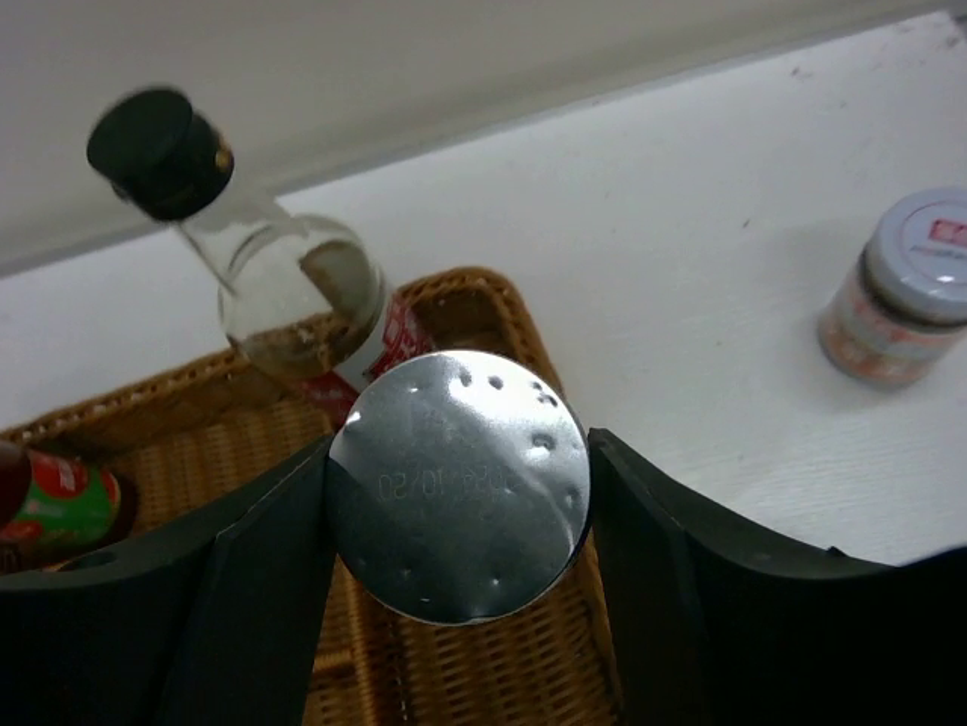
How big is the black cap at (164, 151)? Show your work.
True size ≈ 2.9 cm
Endpoints: (120, 194), (201, 117)
Apparent size = √((201 − 120)² + (194 − 117)²) = 112 px
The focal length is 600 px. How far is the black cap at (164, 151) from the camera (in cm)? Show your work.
Distance from the camera = focal length × true size / apparent size = 600 × 2.9 / 112 = 15.5 cm
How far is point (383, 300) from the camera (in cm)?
23.3
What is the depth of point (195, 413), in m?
0.398
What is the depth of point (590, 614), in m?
0.309
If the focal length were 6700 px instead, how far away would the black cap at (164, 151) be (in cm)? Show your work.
Distance from the camera = focal length × true size / apparent size = 6700 × 2.9 / 112 = 173.5 cm
